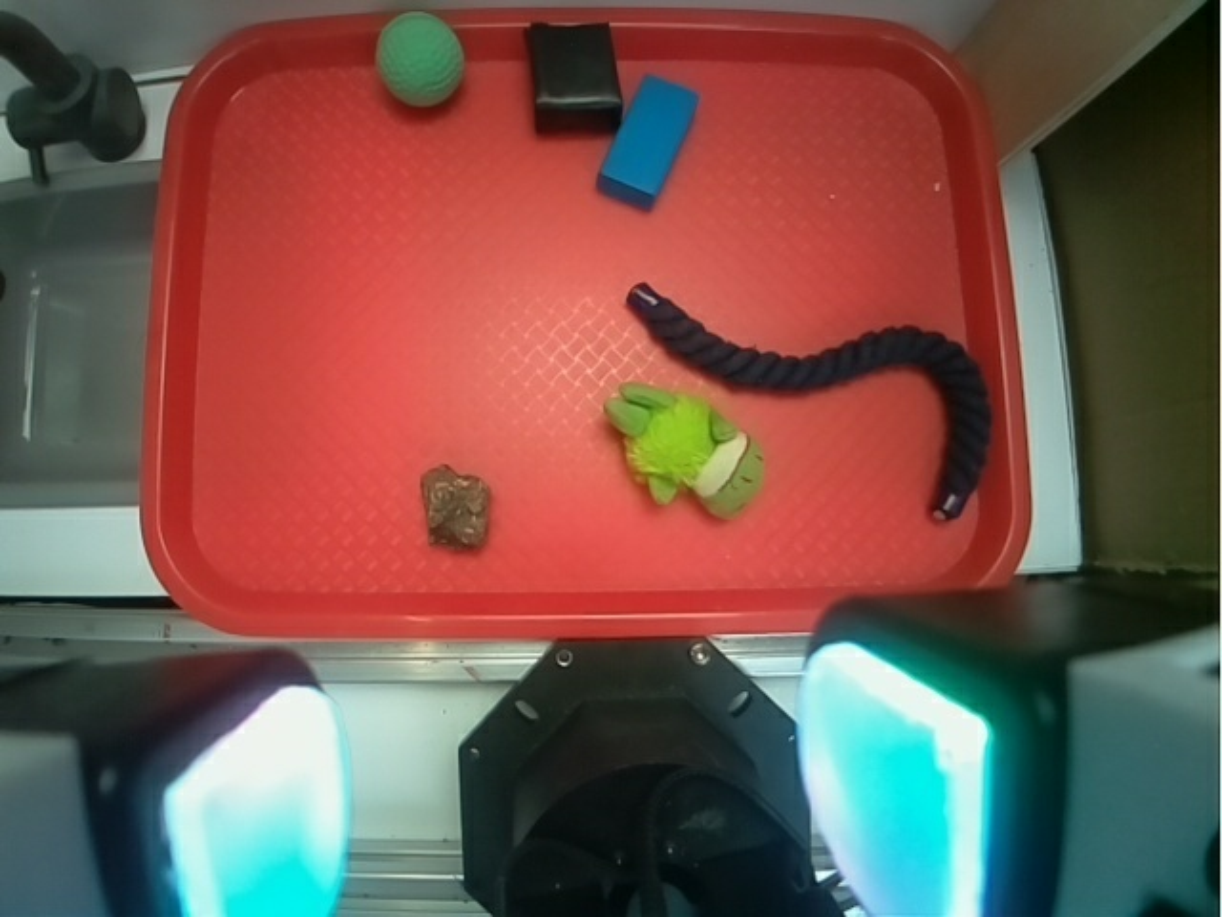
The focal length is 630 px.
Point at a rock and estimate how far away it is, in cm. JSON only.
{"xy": [455, 503], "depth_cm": 26.9}
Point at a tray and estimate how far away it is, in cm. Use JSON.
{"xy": [342, 287], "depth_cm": 29.6}
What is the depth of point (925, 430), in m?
0.295
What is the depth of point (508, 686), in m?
0.283
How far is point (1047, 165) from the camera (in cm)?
30.4
